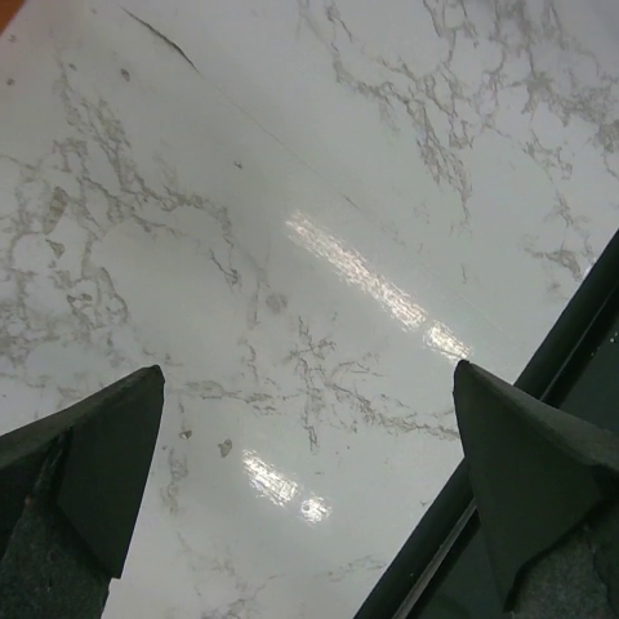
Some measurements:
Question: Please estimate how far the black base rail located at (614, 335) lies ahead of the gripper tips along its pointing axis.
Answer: 14.1cm

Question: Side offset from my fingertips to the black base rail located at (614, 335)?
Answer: right 22.5cm

